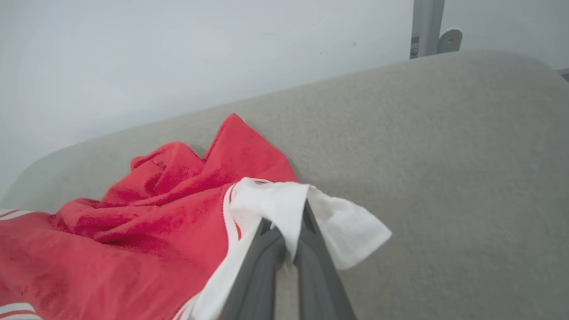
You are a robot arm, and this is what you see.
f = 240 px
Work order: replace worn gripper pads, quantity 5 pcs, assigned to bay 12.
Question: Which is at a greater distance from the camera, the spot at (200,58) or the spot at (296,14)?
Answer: spot at (200,58)

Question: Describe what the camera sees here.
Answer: A red and white piece of fabric lies crumpled on a grey surface with a rounded corner. Dark gripper fingers reach in from the bottom and are at the white part of the fabric. Behind the surface is a plain pale wall, with a grey upright post near the top right.

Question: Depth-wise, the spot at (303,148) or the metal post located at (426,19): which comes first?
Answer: spot at (303,148)

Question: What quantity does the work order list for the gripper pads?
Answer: 5 pcs

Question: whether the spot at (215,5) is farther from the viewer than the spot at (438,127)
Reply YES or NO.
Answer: YES.

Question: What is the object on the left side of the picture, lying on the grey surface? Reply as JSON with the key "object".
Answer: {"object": "red fabric with white trim"}

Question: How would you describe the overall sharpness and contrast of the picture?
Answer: Slightly soft and hazy, with low contrast

